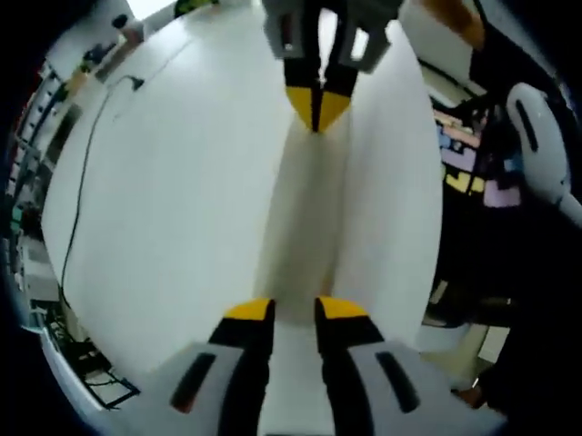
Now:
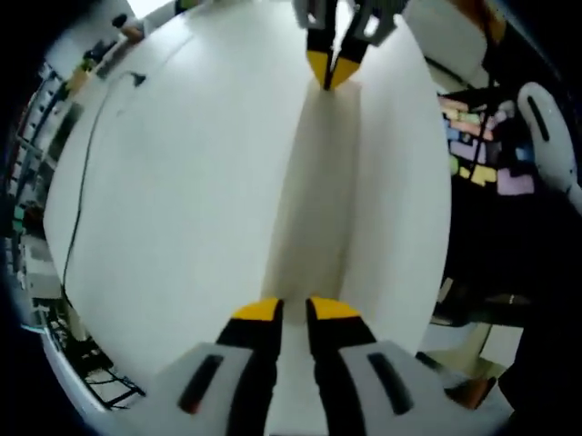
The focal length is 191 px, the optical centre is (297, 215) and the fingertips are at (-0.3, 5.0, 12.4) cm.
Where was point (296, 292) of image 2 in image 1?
[287, 293]
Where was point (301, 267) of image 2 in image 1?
[292, 271]
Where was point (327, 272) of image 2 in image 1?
[319, 276]
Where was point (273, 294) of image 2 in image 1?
[264, 295]
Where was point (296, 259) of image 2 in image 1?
[288, 264]
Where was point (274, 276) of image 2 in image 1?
[265, 279]
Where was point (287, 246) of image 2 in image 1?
[278, 254]
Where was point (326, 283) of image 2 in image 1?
[318, 287]
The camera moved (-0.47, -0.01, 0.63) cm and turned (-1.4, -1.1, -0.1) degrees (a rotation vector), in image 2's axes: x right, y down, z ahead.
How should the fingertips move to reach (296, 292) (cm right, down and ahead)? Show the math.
Match in image 1: (287, 293)
Lens distortion: small
Without the rotation = (287, 293) rotated by (1.4, 1.1, 0.1) degrees = (291, 288)
Shift in x = 291 - 296 = -5 px, too small to triangulate
Depth by eye ≈ 13.6 cm
Right of the camera ≈ 0.0 cm
Down from the camera ≈ 5.8 cm
Offset = (right, down, depth) - fingertips = (0.0, 5.8, 13.6) - (-0.3, 5.0, 12.4) = (0.3, 0.8, 1.2) cm
Between the fingers? maybe
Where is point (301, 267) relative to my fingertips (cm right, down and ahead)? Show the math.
Match in image 1: (292, 271)
Lens distortion: small
Without the rotation = (292, 271) rotated by (1.4, 1.1, 0.1) degrees = (296, 266)
Shift in x = 296 - 301 = -5 px, too small to triangulate
Depth by eye ≈ 14.0 cm
Right of the camera ≈ 0.3 cm
Down from the camera ≈ 4.0 cm
Offset = (right, down, depth) - fingertips = (0.3, 4.0, 14.0) - (-0.3, 5.0, 12.4) = (0.6, -1.0, 1.6) cm
Between the fingers? no
